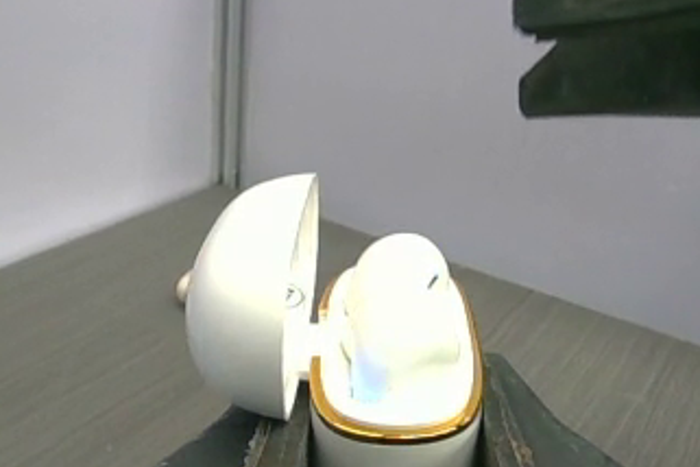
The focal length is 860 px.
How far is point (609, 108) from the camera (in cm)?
28.0
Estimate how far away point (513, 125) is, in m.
0.857
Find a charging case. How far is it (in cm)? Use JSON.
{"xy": [395, 465], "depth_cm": 10.5}
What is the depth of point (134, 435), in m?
0.580
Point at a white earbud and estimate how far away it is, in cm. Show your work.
Location: (400, 341)
Edges: (345, 326), (458, 303)
Apparent size = sqrt((458 - 345)**2 + (326 - 303)**2) = 115 px
Real size ~ 1.6 cm
Distance = focal length * real size / apparent size = 860 * 1.6 / 115 = 12.0 cm
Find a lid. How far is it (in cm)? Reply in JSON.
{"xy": [249, 293], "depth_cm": 10.1}
